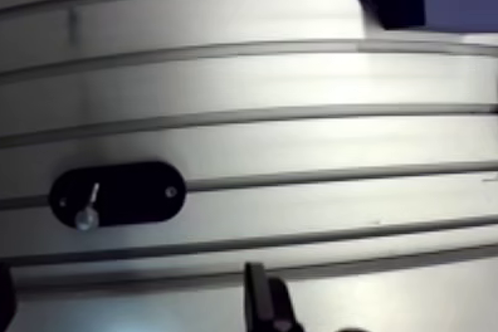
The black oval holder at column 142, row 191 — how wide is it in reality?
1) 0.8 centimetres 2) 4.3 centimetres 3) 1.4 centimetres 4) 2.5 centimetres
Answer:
2
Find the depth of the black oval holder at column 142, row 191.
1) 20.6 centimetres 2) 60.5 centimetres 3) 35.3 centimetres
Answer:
3
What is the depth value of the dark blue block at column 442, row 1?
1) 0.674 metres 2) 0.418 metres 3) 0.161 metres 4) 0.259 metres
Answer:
4
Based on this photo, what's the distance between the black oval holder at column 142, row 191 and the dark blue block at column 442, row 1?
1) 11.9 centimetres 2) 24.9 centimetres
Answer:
2
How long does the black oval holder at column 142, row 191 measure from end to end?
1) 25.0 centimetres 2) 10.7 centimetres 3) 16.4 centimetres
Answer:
2
